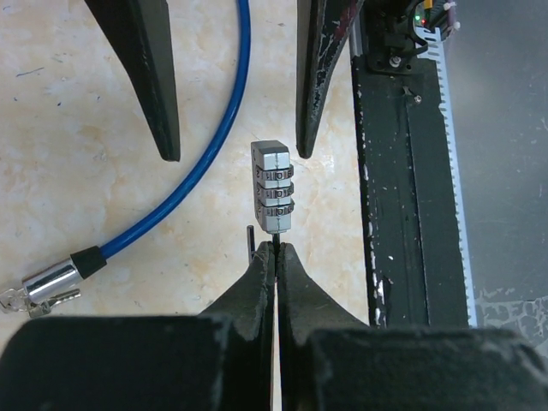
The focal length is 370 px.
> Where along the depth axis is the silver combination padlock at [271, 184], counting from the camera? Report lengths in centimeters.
roughly 13.0 centimeters
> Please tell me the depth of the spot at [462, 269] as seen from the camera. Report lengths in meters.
roughly 0.425 meters
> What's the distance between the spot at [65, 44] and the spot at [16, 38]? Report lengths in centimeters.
roughly 4.1 centimeters
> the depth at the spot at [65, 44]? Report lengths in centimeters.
roughly 35.3 centimeters
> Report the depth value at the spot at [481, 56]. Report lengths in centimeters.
roughly 49.4 centimeters
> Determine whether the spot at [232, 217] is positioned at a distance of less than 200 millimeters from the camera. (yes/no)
no
